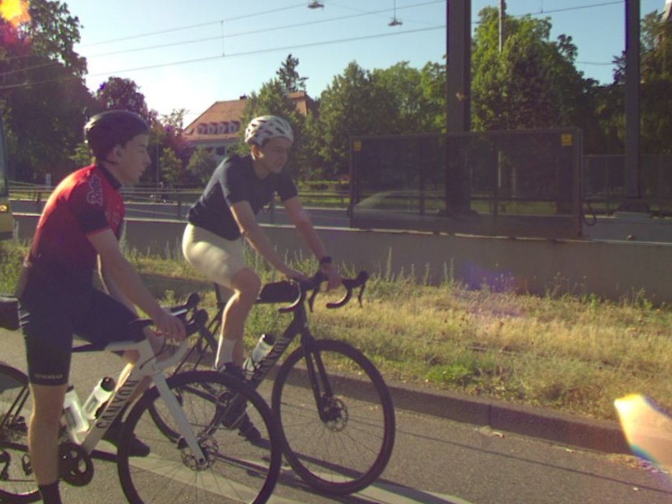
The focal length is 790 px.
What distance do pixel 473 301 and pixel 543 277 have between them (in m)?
0.96

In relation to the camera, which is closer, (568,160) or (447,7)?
(568,160)

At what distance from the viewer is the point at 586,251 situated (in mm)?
9321

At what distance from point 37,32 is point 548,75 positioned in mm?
50228

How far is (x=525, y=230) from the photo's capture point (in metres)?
9.60

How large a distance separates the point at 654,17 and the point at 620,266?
6616 centimetres

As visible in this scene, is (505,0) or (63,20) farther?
(63,20)

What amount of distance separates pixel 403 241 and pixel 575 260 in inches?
406

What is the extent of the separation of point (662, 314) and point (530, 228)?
1798mm

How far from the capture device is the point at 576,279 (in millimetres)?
9389

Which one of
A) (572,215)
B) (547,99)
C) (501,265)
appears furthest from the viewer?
(547,99)

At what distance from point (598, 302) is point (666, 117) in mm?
59056

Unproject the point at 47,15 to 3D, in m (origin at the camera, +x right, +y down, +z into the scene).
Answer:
(-27.10, -21.56, 70.45)

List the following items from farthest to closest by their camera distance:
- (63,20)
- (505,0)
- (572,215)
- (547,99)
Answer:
(63,20)
(505,0)
(547,99)
(572,215)

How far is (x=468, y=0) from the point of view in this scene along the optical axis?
32.9 ft

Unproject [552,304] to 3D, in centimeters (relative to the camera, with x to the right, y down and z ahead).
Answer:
(224, 51, 886)

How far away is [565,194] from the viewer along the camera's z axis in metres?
9.44

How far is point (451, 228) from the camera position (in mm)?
18878

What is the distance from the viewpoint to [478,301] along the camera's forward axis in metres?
9.19

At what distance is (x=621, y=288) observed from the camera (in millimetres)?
9143

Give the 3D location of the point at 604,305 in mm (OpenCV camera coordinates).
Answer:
(2824, 517, 9022)

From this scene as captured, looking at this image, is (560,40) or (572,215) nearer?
(572,215)

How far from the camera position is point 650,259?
8.93 metres
